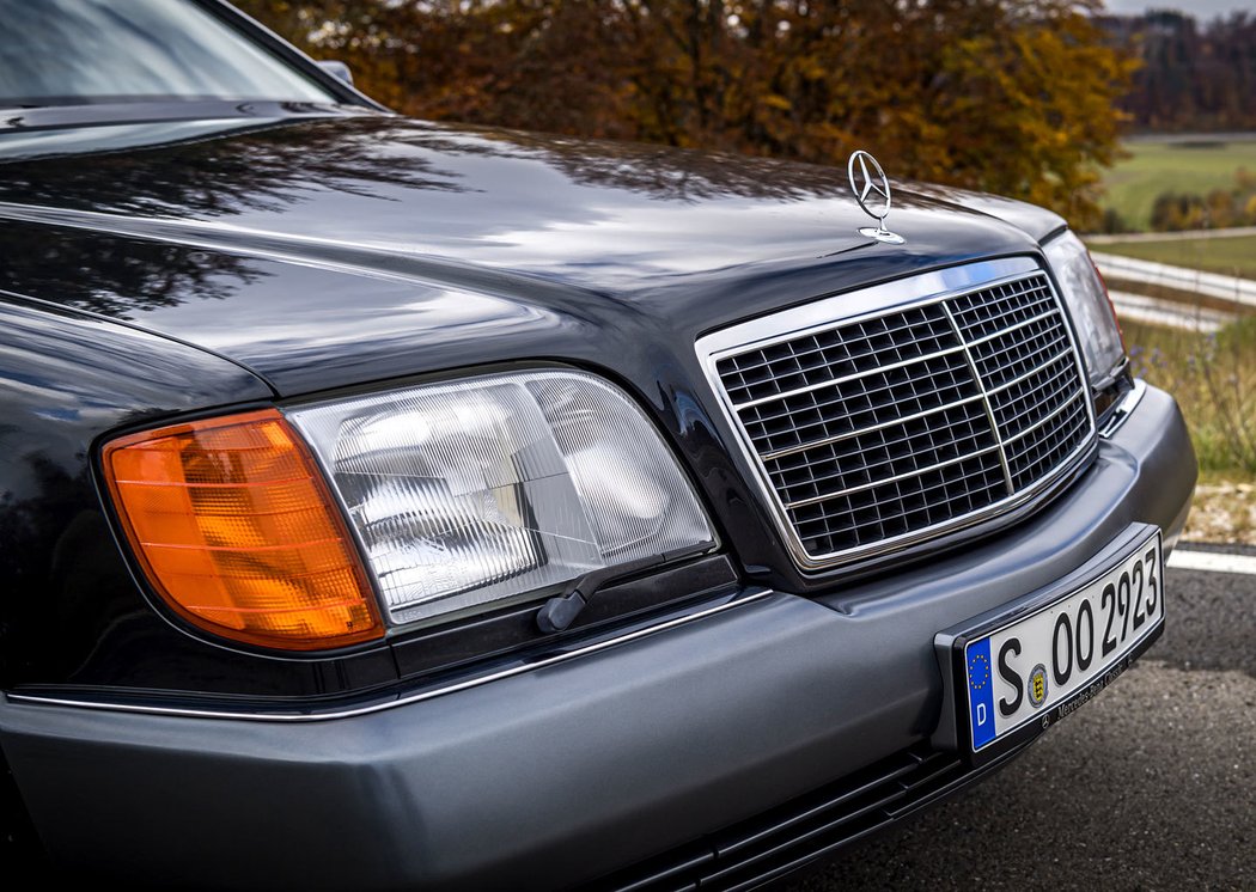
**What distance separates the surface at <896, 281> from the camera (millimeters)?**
2343

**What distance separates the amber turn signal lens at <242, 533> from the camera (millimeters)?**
1914

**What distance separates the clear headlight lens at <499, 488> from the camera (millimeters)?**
1998

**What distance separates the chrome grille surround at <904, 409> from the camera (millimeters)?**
2287

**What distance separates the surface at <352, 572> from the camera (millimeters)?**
1924

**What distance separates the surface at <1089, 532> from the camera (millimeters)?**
2420

